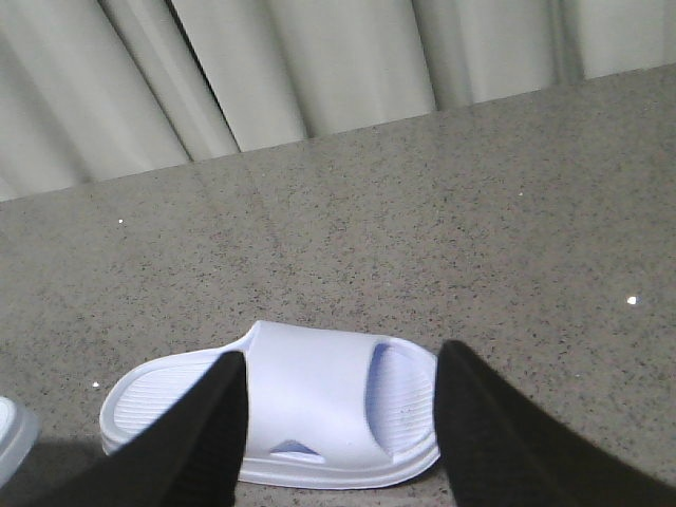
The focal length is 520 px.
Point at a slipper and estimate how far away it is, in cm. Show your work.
Location: (341, 400)
Endpoints: (263, 482), (282, 324)
Span in the image = √((282 - 263)² + (482 - 324)²) = 159 px
Actual span ≈ 9.4 cm
Distance from the camera = focal length · actual span / span in the image = 520 · 9.4 / 159 = 30.7 cm
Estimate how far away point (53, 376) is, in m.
0.449
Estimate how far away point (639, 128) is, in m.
0.494
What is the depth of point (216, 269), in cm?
50.8
